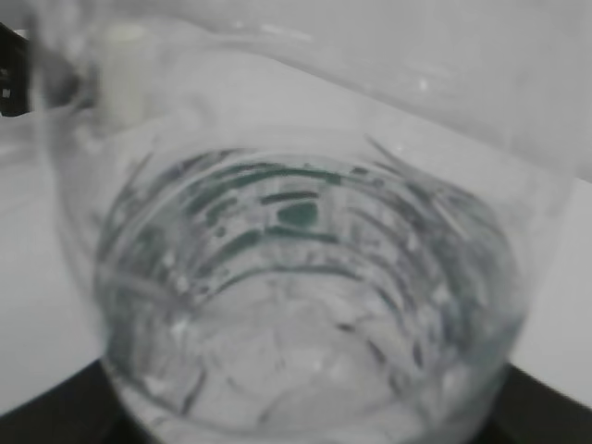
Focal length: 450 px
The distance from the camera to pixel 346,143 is 0.456 m.
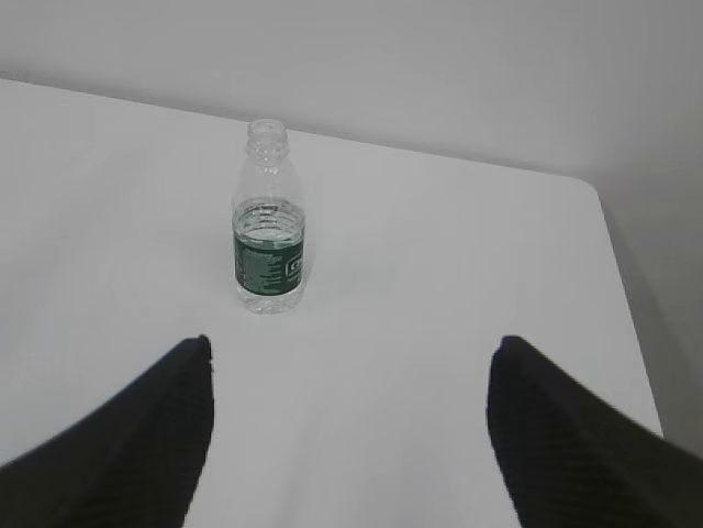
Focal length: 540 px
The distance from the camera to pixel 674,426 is 1.024 m.
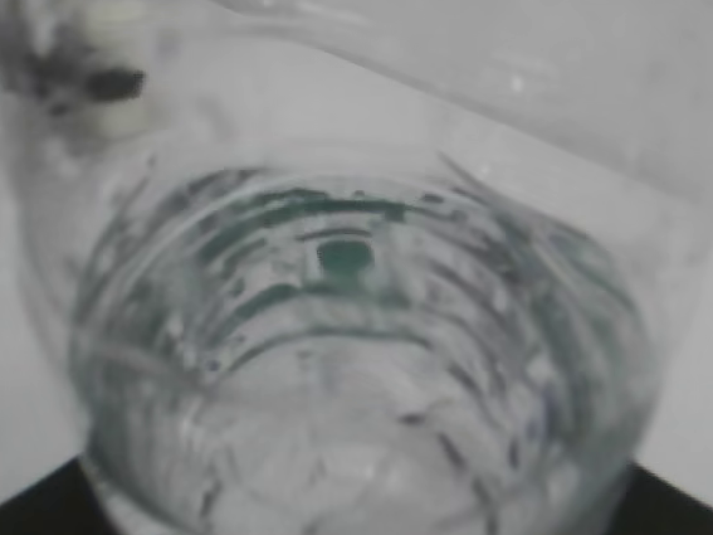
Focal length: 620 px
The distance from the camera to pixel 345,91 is 0.569 m.
